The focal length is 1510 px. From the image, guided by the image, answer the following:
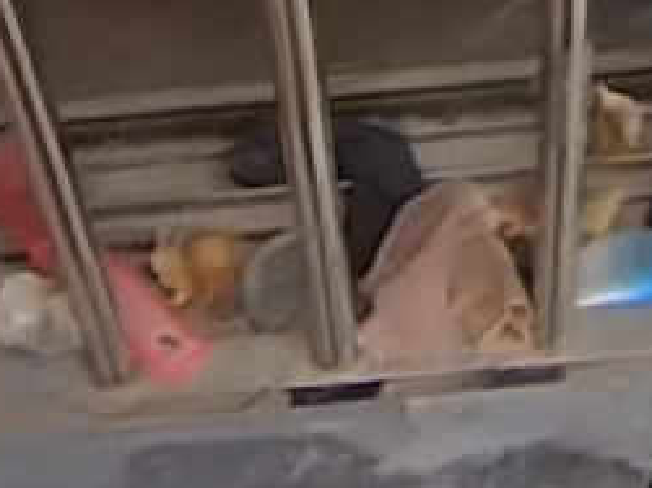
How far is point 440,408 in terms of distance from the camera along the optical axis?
2.596 feet

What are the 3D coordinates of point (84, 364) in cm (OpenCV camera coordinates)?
(-12.2, 6.1, 78.2)

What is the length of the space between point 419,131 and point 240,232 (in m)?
0.13

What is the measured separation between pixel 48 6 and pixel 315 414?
256 mm

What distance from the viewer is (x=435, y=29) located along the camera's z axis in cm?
83.9

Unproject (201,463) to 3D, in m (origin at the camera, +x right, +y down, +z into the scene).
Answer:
(-0.067, 0.119, 0.838)

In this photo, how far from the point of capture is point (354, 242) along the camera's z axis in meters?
0.83

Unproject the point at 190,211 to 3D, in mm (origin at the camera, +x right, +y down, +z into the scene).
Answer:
(-74, -18, 844)

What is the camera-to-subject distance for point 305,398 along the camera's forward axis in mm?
802

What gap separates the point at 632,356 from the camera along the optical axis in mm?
780

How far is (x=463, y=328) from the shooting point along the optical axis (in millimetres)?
772

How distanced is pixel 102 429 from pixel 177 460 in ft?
0.18

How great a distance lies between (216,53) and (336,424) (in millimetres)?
210

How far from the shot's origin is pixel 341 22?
0.82 metres

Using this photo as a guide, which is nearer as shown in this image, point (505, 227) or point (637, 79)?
point (505, 227)

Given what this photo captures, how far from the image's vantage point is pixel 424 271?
77.5 cm

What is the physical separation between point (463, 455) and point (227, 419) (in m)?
0.13

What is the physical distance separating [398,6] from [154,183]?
171mm

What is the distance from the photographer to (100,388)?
783 millimetres
